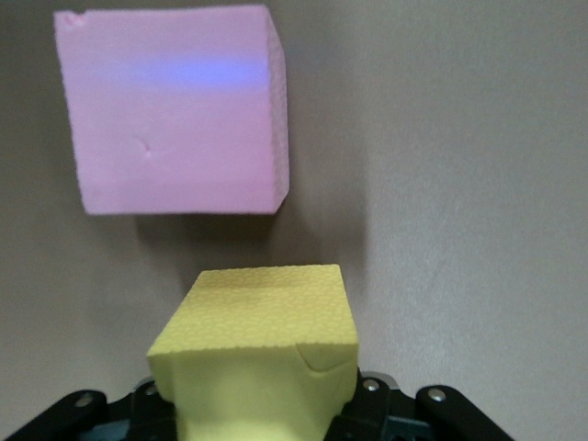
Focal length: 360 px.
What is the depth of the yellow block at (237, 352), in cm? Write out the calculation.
Real size ≈ 5.7 cm
Edges: (148, 352), (356, 352)
Size in the image = 356 - 148 = 208 px
Depth = focal length · real size / size in the image = 360 · 5.7 / 208 = 9.9 cm
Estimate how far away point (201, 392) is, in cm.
9.9
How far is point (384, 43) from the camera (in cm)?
15.1
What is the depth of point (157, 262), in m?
0.180
